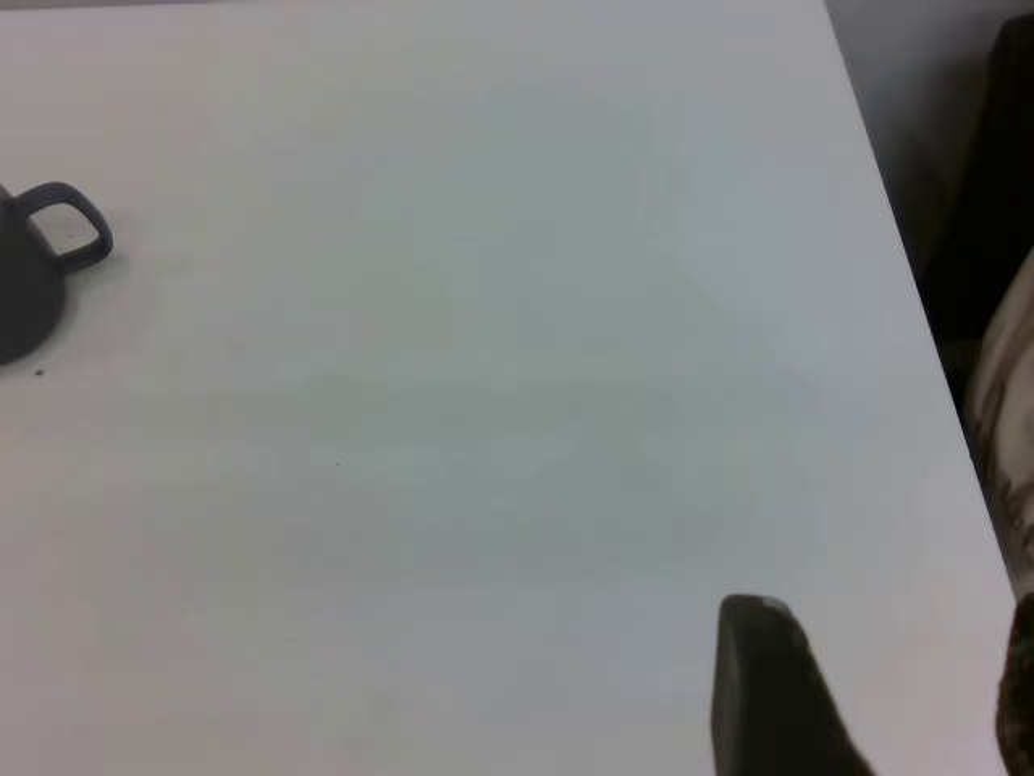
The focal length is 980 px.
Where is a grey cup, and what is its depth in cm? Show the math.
Position in the image: (25, 285)
Endpoints: (56, 183), (56, 328)
Apparent size = 328 - 183 = 145 px
Real size ≈ 8.3 cm
Depth = focal length · real size / apparent size = 980 · 8.3 / 145 = 56.1 cm
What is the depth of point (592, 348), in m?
0.560
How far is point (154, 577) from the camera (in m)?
0.494
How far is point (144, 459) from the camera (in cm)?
52.9
